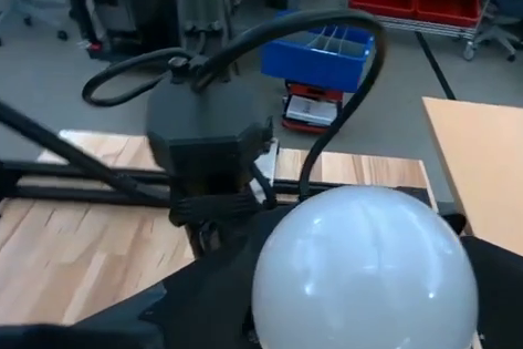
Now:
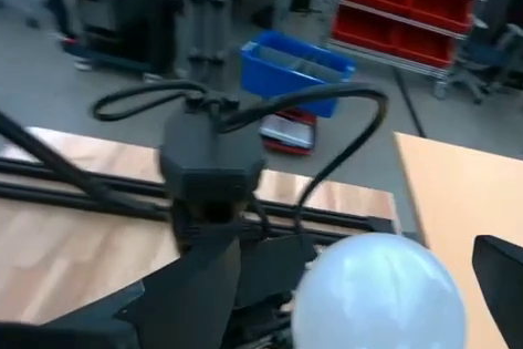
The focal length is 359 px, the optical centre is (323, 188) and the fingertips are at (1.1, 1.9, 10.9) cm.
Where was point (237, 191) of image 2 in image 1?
[233, 161]
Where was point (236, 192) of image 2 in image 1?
[233, 162]
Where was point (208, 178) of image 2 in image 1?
[197, 149]
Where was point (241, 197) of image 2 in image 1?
[241, 168]
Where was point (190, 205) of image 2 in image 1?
[187, 182]
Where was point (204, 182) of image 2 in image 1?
[194, 153]
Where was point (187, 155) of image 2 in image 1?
[173, 127]
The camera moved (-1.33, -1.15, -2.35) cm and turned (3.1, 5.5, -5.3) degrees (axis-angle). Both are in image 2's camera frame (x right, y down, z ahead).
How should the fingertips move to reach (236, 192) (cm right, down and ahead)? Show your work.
In image 1: (233, 162)
Lens distortion: small
Without the rotation = (233, 162) rotated by (-3.1, -5.5, 5.3) degrees = (198, 171)
Shift in x = 198 - 236 = -38 px
Pixels from centre = 198 - 323 = -125 px
Depth = (focal length * move right - pixels from centre * move ahead) / shift = (359 * (-1.33) - (-125) * (-2.35)) / (-38) = (-477.47 - 293.75) / (-38) = -771.22 / (-38) = 20.3 cm
Right of the camera = (x - centre x) * depth / focal length = (236 - 323) * 20.3 / 359 = -4.9 cm
Down from the camera = (y - centre y) * depth / focal length = (192 - 188) * 20.3 / 359 = 0.2 cm
Offset = (right, down, depth) - fingertips = (-4.9, 0.2, 20.3) - (1.1, 1.9, 10.9) = (-6.0, -1.7, 9.4) cm
Would the fingertips close on that exact spot? no
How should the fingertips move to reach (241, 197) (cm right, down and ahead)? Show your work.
In image 1: (241, 168)
Lens distortion: small
Without the rotation = (241, 168) rotated by (-3.1, -5.5, 5.3) degrees = (205, 178)
Shift in x = 205 - 241 = -36 px
Pixels from centre = 205 - 323 = -118 px
Depth = (focal length * move right - pixels from centre * move ahead) / shift = (359 * (-1.33) - (-118) * (-2.35)) / (-36) = (-477.47 - 277.3) / (-36) = -754.77 / (-36) = 21.0 cm
Right of the camera = (x - centre x) * depth / focal length = (241 - 323) * 21.0 / 359 = -4.8 cm
Down from the camera = (y - centre y) * depth / focal length = (197 - 188) * 21.0 / 359 = 0.5 cm
Offset = (right, down, depth) - fingertips = (-4.8, 0.5, 21.0) - (1.1, 1.9, 10.9) = (-5.9, -1.4, 10.1) cm
Would the fingertips close on that exact spot? no
